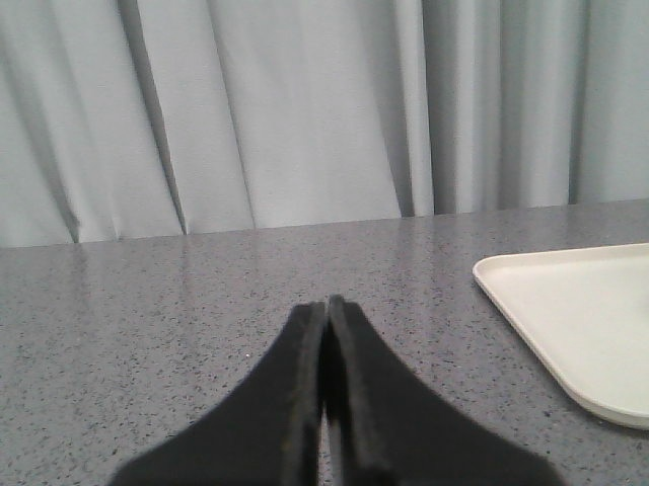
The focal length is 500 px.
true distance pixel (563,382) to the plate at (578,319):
0.097 meters
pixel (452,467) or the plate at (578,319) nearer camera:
pixel (452,467)
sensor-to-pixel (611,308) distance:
0.356 meters
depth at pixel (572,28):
0.595 meters
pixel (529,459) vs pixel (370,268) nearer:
pixel (529,459)
